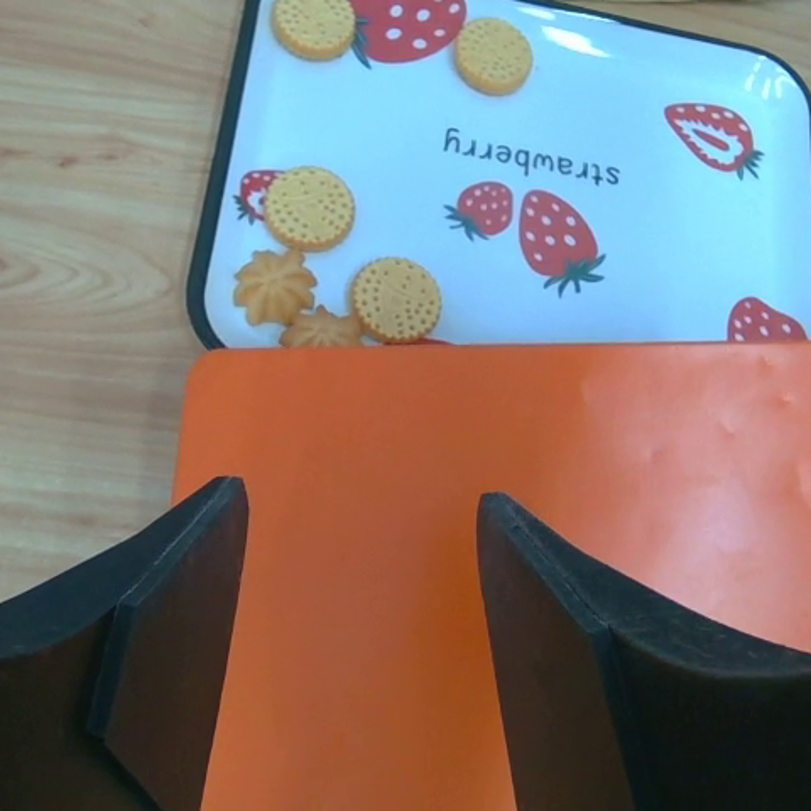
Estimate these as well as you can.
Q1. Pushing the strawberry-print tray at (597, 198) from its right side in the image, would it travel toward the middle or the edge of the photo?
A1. the middle

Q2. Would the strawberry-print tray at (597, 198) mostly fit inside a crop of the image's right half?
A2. yes

